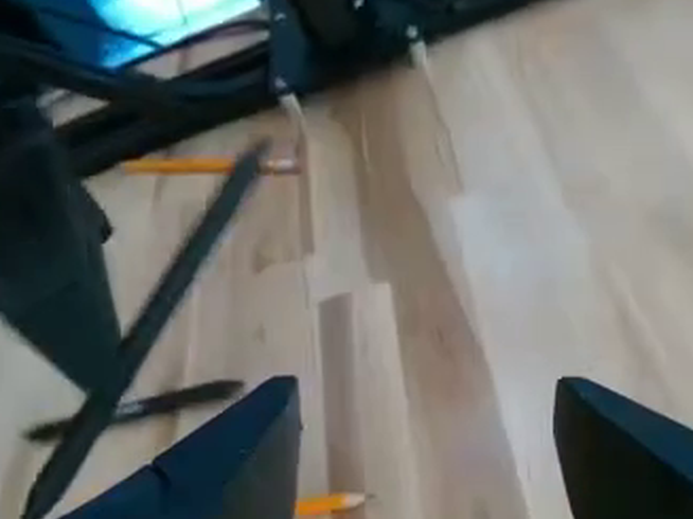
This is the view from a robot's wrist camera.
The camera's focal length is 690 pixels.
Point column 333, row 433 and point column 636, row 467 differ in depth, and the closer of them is point column 636, row 467.
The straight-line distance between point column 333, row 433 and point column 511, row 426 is 0.088 m.
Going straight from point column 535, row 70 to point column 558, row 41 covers 0.032 m.
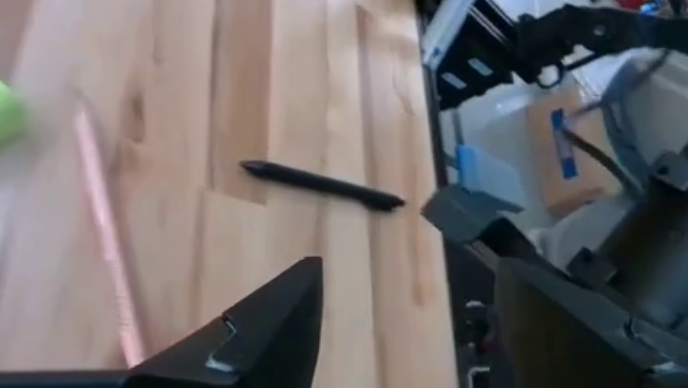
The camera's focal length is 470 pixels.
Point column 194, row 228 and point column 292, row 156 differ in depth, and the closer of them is point column 194, row 228.
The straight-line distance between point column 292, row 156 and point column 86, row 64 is 0.126 m.
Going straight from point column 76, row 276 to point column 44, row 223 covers 0.026 m.
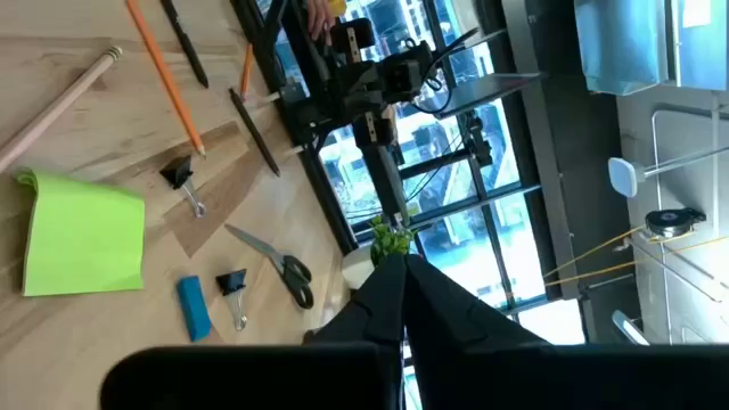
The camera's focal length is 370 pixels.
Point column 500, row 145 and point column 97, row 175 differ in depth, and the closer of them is point column 97, row 175.
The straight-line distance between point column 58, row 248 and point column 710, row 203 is 3.177 m.
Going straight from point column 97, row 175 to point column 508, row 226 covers 3.248 m.
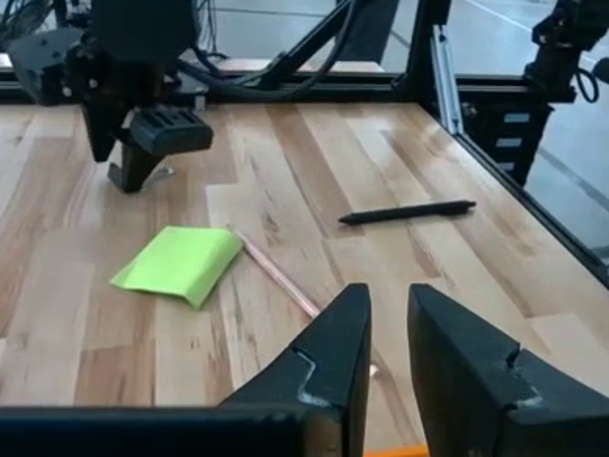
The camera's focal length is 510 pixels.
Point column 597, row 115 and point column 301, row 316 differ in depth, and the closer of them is point column 301, row 316.
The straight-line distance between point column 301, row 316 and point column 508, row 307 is 0.162 m.
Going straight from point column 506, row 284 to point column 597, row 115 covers 3.503 m.
